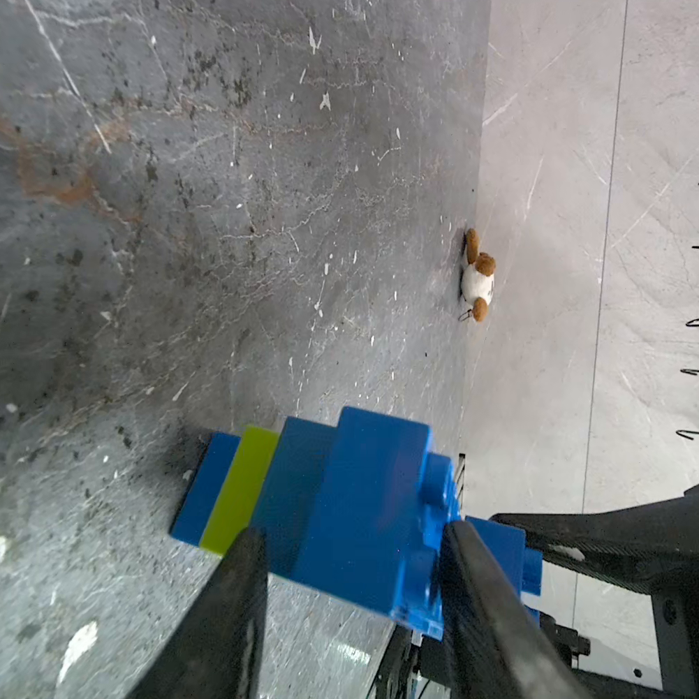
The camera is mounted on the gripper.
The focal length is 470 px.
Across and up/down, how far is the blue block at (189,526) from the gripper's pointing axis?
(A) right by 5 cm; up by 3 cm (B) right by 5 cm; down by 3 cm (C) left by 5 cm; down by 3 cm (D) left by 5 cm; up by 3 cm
(C) left by 5 cm; down by 3 cm
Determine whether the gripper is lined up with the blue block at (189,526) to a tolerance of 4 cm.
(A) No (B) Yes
(A) No
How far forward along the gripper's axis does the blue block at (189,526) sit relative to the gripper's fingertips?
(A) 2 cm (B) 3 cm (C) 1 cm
(B) 3 cm
